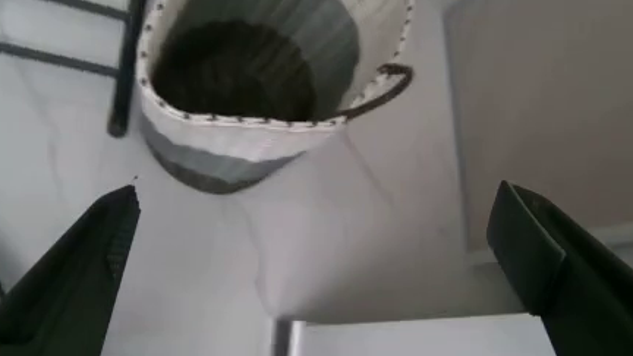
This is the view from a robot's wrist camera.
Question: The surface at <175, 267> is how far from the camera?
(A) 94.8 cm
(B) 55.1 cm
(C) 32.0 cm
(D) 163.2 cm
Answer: A

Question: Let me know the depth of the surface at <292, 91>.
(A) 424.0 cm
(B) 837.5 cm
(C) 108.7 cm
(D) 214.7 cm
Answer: C

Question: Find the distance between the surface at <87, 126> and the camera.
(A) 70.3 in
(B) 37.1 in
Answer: B

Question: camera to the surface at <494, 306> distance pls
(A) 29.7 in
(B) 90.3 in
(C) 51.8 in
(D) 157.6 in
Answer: C

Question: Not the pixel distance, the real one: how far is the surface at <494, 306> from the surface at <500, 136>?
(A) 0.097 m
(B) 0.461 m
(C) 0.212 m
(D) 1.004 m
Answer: B

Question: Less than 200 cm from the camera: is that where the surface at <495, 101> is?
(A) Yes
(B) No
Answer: A

